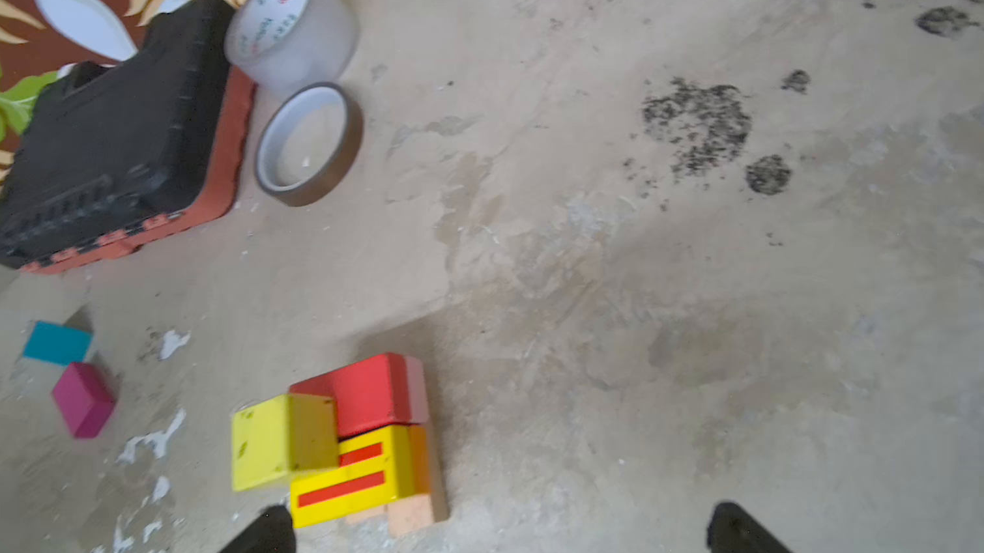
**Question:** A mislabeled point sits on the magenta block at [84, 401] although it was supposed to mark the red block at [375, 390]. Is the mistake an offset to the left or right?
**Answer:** Left.

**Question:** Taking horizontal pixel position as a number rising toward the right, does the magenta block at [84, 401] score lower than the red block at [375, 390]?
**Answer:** Yes.

